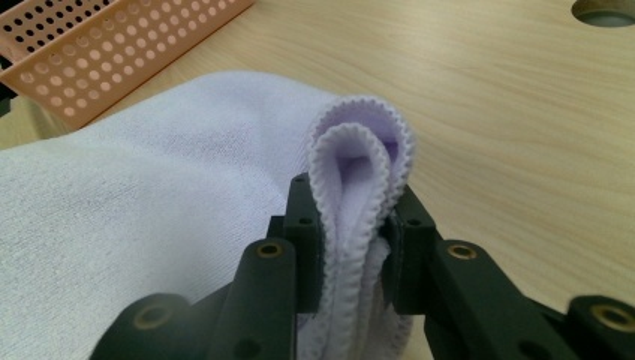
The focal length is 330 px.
How far is point 143,63 away from point 379,111 in centimeters? A rough figure will do. Return JSON.
=> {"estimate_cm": 37}
Any idea how far point 315,291 is from the towel at 363,161 in centimeters? A rough figure will do. Return JSON.
=> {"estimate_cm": 4}
Which is closer to the camera if you compare point 244,20 and point 441,248? Return JSON.
=> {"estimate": "point 441,248"}
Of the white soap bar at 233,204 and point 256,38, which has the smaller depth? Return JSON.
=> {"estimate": null}
